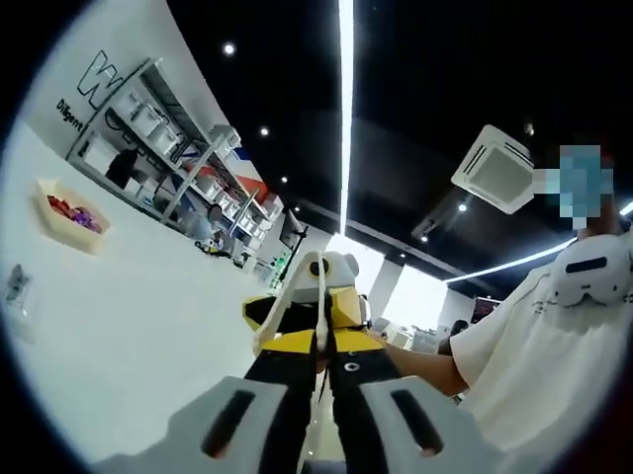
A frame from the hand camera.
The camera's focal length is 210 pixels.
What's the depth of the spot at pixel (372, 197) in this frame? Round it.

Maybe 397 cm.

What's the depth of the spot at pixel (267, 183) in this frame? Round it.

Maybe 492 cm.

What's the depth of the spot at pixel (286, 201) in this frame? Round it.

Maybe 569 cm.

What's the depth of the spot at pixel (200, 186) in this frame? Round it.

Maybe 259 cm.

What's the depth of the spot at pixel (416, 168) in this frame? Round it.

Maybe 266 cm.

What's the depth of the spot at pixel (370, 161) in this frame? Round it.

Maybe 302 cm.

